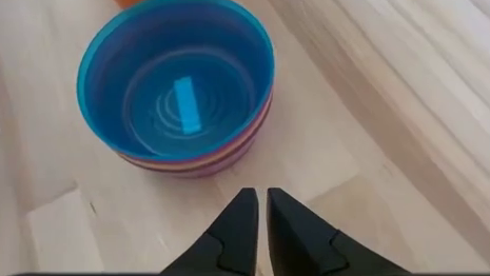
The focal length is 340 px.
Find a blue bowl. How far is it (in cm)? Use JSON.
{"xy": [176, 78], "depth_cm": 24.7}
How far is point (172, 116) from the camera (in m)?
0.241
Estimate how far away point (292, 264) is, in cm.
7.6
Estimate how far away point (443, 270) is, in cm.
20.7
